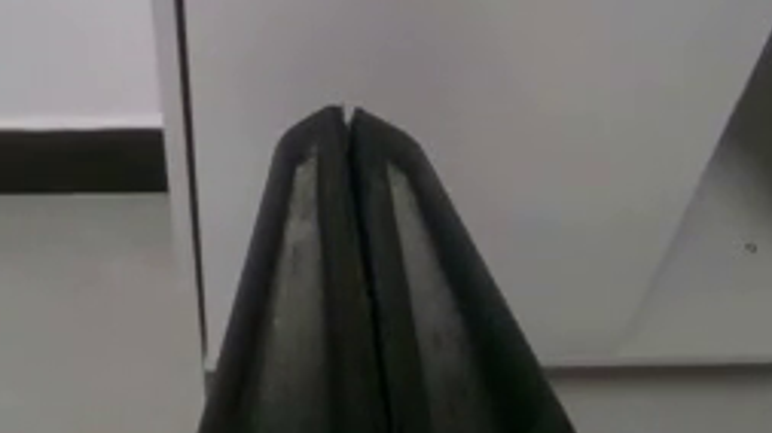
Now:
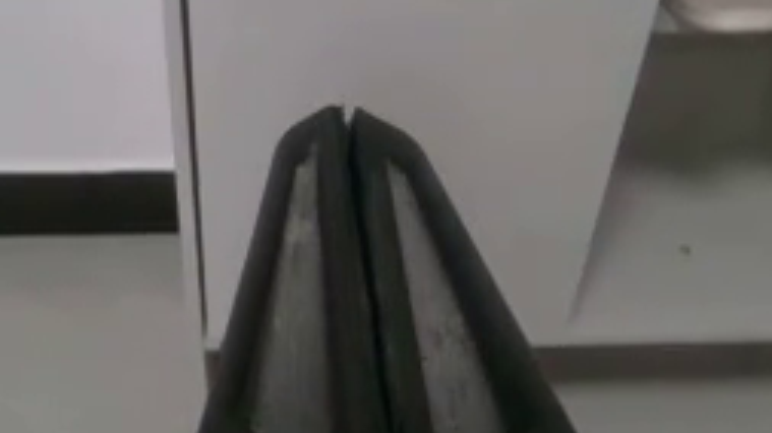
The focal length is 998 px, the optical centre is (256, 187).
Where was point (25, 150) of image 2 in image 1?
[0, 107]
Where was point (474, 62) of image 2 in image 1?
[544, 80]
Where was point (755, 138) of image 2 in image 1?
out of view
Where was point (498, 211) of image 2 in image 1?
[556, 239]
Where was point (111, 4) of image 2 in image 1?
out of view
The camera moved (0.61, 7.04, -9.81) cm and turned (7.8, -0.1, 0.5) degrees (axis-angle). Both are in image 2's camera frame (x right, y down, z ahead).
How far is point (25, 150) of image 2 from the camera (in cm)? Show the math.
In image 1: (0, 107)
Lens distortion: small
Corrected for the turn = (0, 107) rotated by (-7.8, 0.1, -0.5) degrees = (2, 245)
Disparity in y = 245 − 150 = 95 px
Pixels from centre = 245 − 187 = 58 px
Depth = (focal length × move down − pixels from centre × move ahead) / disparity = (998 × 7.04 − 58 × (-9.81)) / 95 = (7025.92 − (-568.98)) / 95 = 7594.9 / 95 = 79.9 cm
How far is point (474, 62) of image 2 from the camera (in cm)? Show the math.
In image 1: (544, 80)
Lens distortion: small
Corrected for the turn = (544, 80) rotated by (-7.8, 0.1, -0.5) degrees = (544, 214)
Disparity in y = 214 − 62 = 152 px
Pixels from centre = 214 − 187 = 27 px
Depth = (focal length × move down − pixels from centre × move ahead) / disparity = (998 × 7.04 − 27 × (-9.81)) / 152 = (7025.92 − (-264.87)) / 152 = 7290.79 / 152 = 48.0 cm
